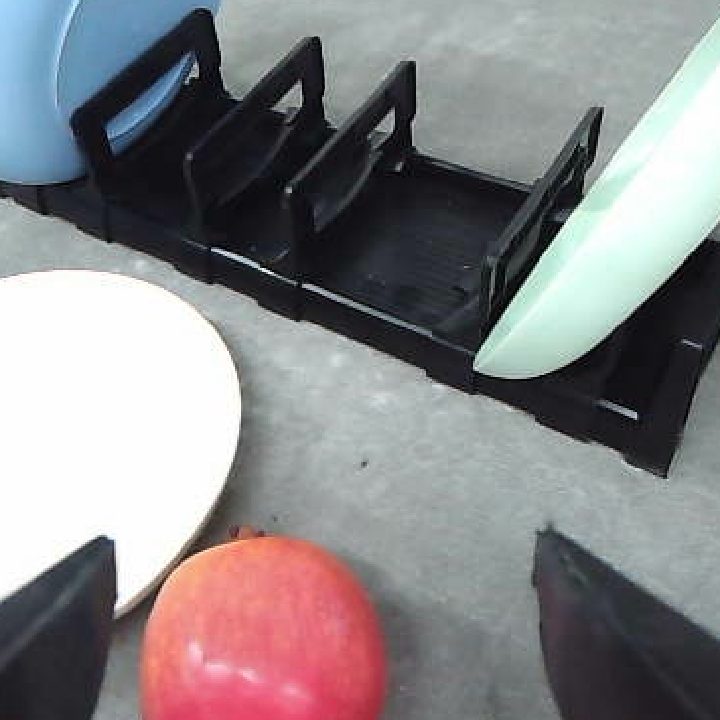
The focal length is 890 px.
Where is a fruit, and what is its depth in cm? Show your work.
Location: (263, 648)
Endpoints: (141, 672), (383, 672)
Apparent size = 383 − 141 = 242 px
Actual size ≈ 7.3 cm
Depth = focal length × actual size ÷ apparent size = 890 × 7.3 ÷ 242 = 26.8 cm
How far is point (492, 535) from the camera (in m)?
0.342
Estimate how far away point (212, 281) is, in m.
0.446
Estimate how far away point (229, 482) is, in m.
0.374
